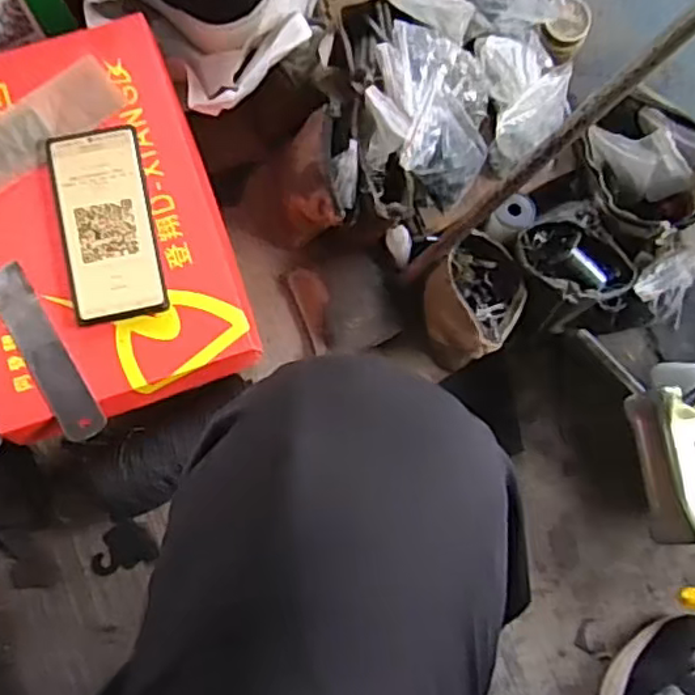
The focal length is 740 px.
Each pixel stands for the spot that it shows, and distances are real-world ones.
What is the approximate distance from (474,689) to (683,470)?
321 millimetres

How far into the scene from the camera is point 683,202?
0.69 meters

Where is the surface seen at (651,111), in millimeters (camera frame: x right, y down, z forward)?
(263, -204, 644)

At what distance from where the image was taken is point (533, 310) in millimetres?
709

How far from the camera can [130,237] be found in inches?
23.50

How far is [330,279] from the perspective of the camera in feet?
2.32

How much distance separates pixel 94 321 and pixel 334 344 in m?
0.23

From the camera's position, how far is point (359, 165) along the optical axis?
63.1 cm

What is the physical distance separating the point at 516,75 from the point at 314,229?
0.22 m

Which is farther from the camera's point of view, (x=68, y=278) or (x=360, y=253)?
(x=360, y=253)

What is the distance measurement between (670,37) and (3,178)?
49.9cm

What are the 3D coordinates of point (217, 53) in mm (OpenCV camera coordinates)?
(-119, -270, 683)

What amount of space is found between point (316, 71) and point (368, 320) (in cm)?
22.8

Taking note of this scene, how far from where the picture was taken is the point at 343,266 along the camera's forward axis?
704 millimetres

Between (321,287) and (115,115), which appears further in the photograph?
(321,287)

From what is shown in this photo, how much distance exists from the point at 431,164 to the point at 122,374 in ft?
1.01

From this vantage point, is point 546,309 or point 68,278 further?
point 546,309

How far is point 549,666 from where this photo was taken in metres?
0.68

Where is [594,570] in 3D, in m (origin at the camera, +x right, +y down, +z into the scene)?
(0.233, 0.209, 0.700)

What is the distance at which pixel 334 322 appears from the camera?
0.71 m

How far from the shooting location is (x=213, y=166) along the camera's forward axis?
0.73 metres
